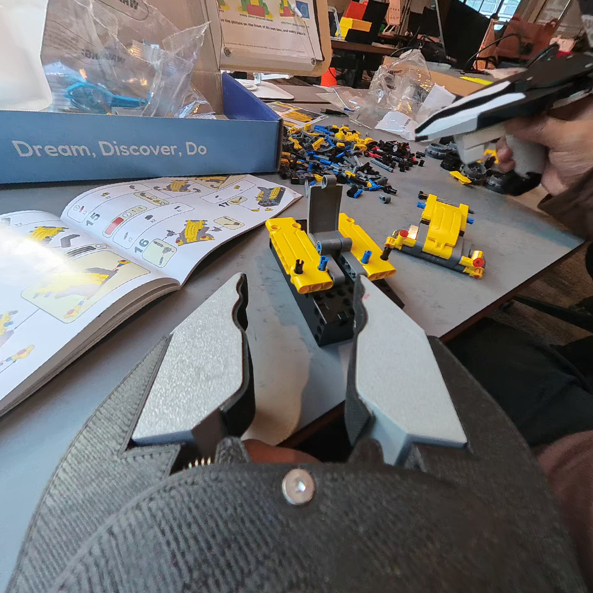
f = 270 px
If you measured straight from the surface at <507, 45> to the surface at <0, 328> with a ruler, what would you get (centimetres)? Just the number.
444.1
Can you estimate how far the surface at <312, 293> is from the surface at <583, 234> (centimetres)? Just the number.
37.2
Taking the surface at <101, 274> as the closer one, how much farther is the surface at <547, 398> (centimetres)? Just the number.
9.1
Depth of the surface at <583, 234> from the viewer (centimetres)? Just the number.
31.3
At what distance from the camera does the surface at <0, 328> appear (centimetres)? Just the number.
13.2
What's the depth to the surface at <551, 94> (centimetres)? Just the number.
24.9
How far into the scene is the surface at <507, 45>, counting from the camera (centimetres)? Just the number.
279.4
How far is the surface at <312, 293> from me, looking through this camera (centimetres)? Just the number.
16.4
